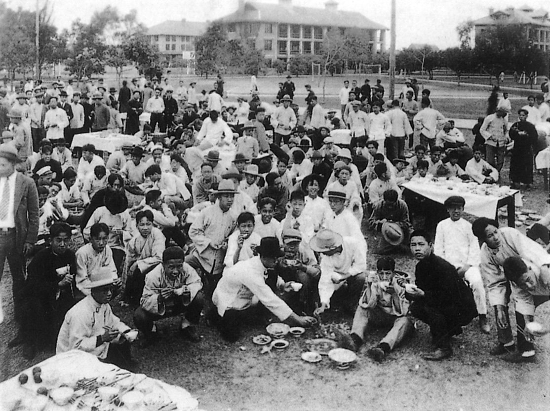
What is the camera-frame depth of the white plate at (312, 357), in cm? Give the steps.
Opposite edges: (300, 357), (321, 357)
Real size across the view ≈ 20.3 cm
Apparent size = 321 - 300 = 21 px
Focal length ≈ 580 px
Depth = focal length * real size / apparent size = 580 * 20.3 / 21 = 560.7 cm
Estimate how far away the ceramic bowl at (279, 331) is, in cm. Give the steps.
Opposite edges: (265, 329), (289, 329)
Real size across the view ≈ 25.0 cm
Apparent size = 289 - 265 = 24 px
Depth = focal length * real size / apparent size = 580 * 25.0 / 24 = 604.2 cm
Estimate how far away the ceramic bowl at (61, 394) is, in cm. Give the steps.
Opposite edges: (49, 394), (74, 394)
Real size across the view ≈ 16.6 cm
Apparent size = 74 - 49 = 25 px
Depth = focal length * real size / apparent size = 580 * 16.6 / 25 = 385.1 cm
